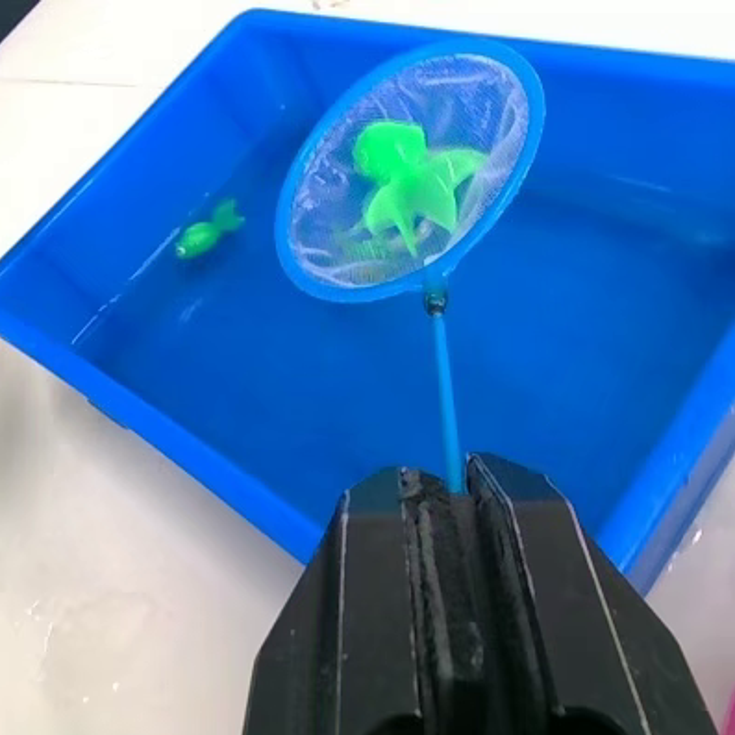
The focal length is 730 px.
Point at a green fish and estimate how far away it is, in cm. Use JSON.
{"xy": [197, 241], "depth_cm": 35.5}
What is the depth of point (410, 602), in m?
0.06
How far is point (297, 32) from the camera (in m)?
0.33
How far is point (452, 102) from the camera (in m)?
0.19
